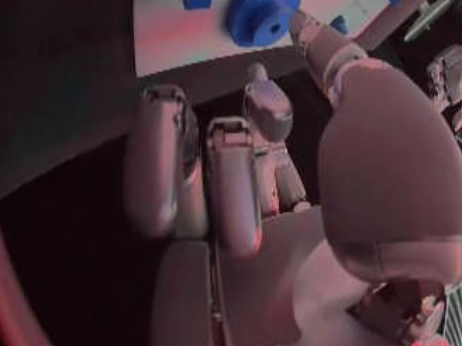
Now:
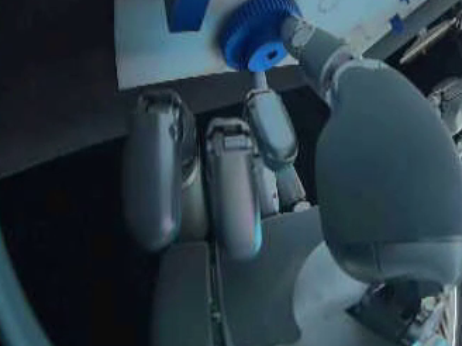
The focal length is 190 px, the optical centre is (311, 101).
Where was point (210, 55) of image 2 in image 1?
[220, 34]
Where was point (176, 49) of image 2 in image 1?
[188, 34]
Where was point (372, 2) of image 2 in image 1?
out of view
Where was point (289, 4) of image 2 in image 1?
out of view
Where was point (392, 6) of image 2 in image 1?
out of view
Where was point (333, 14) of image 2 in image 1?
out of view
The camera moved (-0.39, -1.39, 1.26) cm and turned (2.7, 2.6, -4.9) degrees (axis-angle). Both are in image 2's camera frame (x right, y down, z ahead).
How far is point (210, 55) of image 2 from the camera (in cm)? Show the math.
In image 1: (220, 34)
Lens distortion: too large to triangulate
Depth ≈ 12.3 cm
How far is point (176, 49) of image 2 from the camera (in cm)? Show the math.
In image 1: (188, 34)
Lens distortion: too large to triangulate
Depth ≈ 9.8 cm
